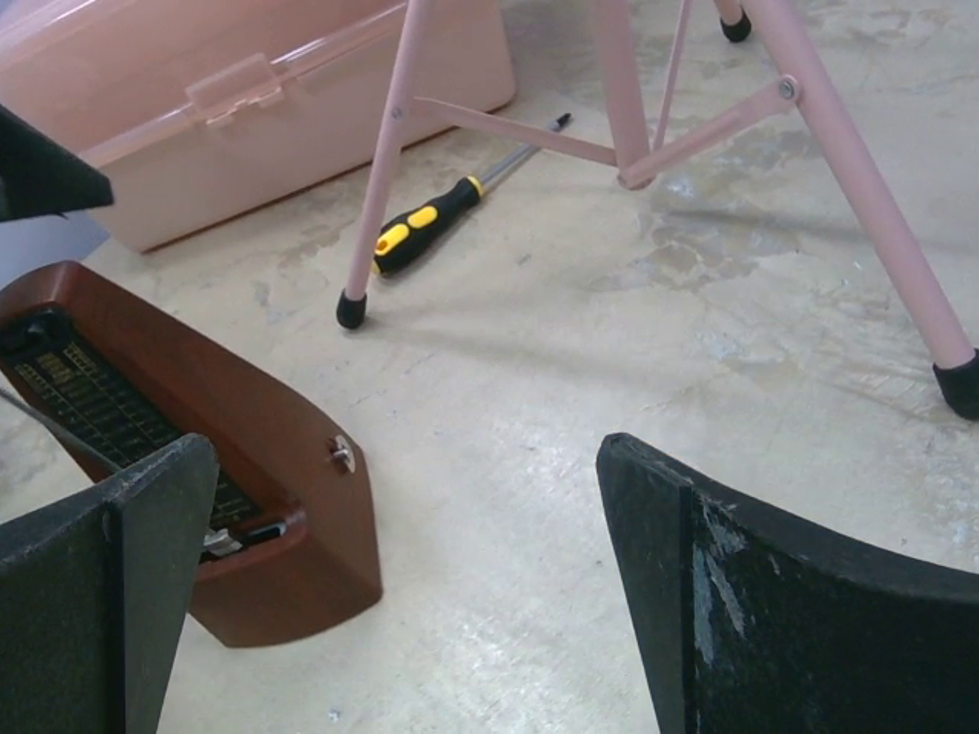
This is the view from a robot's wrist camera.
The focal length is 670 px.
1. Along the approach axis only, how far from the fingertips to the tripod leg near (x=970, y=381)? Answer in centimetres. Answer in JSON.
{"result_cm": 8.1}
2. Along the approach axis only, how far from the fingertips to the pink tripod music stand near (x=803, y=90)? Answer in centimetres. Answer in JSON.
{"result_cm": 15.4}
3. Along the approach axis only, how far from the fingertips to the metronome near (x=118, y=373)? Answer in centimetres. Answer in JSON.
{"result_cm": 7.0}
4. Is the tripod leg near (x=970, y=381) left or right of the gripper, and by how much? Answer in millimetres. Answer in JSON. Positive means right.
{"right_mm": 224}
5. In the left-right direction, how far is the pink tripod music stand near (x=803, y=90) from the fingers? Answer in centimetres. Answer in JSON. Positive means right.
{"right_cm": 14.7}
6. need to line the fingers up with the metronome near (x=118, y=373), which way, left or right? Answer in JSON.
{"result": "left"}
